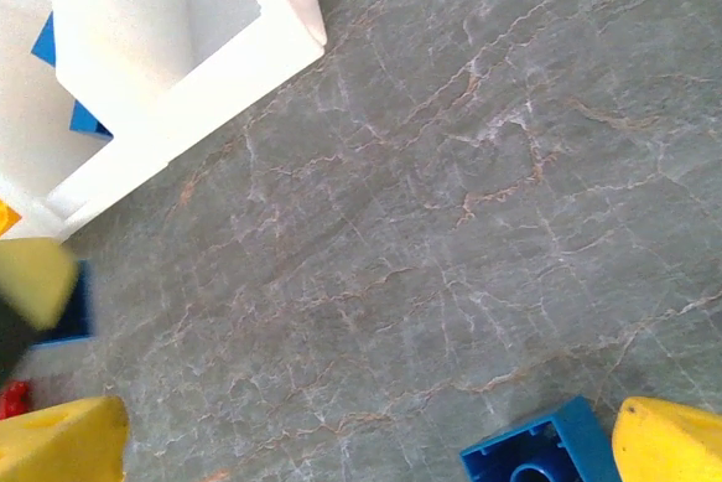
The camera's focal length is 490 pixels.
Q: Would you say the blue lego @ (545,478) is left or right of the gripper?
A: Right.
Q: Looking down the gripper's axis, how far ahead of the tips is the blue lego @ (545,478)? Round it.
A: About 3 centimeters.
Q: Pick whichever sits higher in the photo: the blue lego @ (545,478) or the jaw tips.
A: The jaw tips.
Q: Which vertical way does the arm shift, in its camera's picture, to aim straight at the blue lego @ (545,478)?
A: Down.
